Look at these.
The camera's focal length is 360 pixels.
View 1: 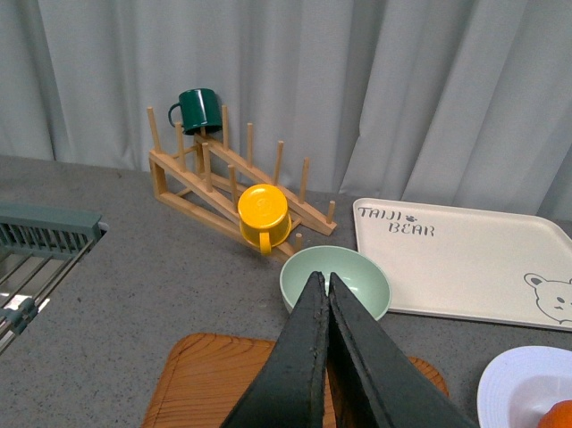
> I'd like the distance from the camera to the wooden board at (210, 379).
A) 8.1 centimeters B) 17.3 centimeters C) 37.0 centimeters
C
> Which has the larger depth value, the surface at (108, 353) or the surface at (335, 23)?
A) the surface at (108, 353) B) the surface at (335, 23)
B
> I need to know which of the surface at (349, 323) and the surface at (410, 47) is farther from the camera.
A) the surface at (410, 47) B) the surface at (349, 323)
A
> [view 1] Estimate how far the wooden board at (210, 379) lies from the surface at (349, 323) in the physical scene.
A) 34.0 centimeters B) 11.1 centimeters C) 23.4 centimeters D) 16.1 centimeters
A
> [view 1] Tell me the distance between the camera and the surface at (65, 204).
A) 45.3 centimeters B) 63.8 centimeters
B
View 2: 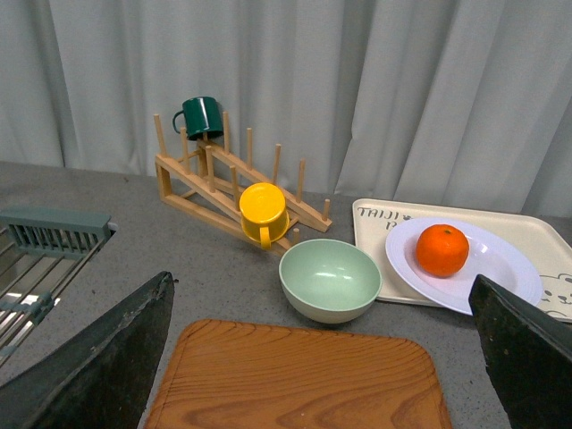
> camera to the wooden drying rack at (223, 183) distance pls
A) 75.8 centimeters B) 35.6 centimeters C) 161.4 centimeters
A
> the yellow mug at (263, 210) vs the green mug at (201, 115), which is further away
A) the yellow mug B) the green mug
B
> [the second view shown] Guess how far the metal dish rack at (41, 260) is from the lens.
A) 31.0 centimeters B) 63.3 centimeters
B
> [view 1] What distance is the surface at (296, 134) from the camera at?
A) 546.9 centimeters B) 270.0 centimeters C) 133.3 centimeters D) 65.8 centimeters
D
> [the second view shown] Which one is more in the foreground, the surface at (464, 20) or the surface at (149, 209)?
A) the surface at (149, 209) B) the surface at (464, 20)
B
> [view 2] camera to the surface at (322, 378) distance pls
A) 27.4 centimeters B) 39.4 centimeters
B
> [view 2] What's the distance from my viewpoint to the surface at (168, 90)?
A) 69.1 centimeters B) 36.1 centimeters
A
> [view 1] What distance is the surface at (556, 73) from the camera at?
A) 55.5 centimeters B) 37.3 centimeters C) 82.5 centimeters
A
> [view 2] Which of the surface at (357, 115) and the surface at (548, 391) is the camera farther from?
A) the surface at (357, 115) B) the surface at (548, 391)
A
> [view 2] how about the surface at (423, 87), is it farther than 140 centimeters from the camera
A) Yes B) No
B
